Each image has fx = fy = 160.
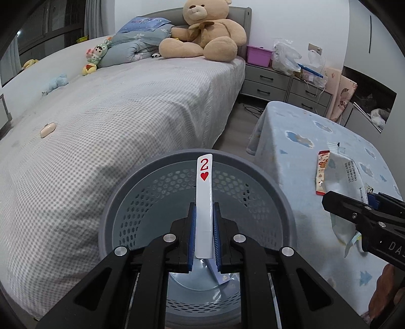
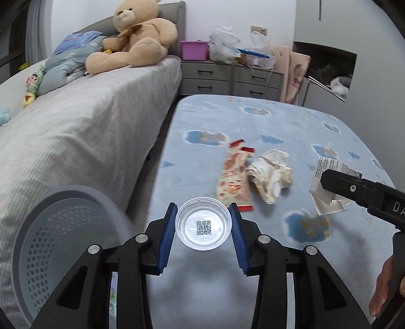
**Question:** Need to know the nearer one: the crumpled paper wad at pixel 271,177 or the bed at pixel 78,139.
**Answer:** The crumpled paper wad.

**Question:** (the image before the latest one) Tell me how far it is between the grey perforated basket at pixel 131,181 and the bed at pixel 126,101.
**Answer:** 7.8 inches.

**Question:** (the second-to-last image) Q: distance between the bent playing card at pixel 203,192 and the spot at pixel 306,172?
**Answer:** 9.9 inches.

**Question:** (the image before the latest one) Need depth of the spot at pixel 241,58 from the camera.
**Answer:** 45.0 inches.

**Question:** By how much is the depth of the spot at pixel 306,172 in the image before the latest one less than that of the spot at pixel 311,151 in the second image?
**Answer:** 1.7 inches.

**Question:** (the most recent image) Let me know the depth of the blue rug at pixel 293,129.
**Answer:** 14.7 inches.

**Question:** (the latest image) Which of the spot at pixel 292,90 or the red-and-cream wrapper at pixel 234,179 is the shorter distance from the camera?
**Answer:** The red-and-cream wrapper at pixel 234,179.

